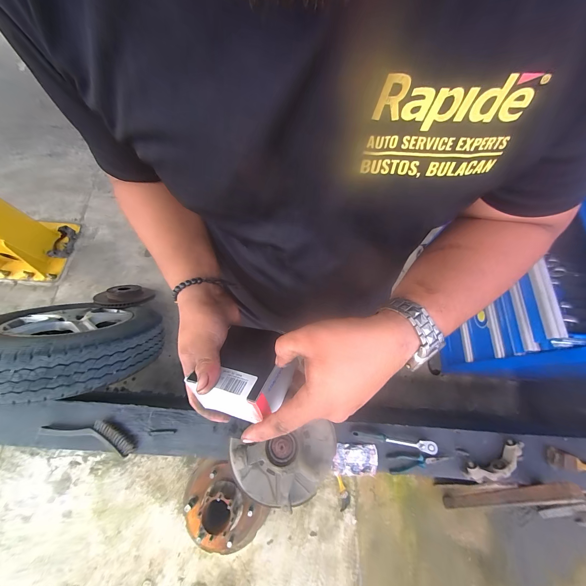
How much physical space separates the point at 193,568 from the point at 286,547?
40.4 centimetres

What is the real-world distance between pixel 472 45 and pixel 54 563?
1.954 meters

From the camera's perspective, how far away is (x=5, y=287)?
1.444 meters

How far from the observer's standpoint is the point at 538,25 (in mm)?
122

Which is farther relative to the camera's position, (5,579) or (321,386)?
(5,579)

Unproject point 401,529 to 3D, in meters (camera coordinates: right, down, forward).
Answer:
(0.484, 1.055, 1.112)

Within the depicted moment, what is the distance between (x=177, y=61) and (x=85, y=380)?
1.012 m

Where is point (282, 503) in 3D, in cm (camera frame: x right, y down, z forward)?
(-2.6, 52.9, 62.6)

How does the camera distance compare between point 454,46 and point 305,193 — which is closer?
point 454,46

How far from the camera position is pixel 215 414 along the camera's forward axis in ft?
0.918

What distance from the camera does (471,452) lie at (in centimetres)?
77.7

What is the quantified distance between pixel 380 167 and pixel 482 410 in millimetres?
1506

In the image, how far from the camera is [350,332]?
0.678 ft

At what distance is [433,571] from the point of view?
3.508ft

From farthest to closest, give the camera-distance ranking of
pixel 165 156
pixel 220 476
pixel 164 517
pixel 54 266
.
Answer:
pixel 54 266 → pixel 164 517 → pixel 220 476 → pixel 165 156

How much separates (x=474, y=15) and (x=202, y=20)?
0.449 feet

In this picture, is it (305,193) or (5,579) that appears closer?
(305,193)

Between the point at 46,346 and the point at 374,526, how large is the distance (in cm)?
146.7

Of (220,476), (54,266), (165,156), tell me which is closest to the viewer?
(165,156)

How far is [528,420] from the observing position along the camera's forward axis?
3.498 feet

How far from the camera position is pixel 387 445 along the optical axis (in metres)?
0.771

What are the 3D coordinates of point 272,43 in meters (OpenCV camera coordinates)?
(-0.011, -0.132, 0.132)

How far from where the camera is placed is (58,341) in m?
0.783
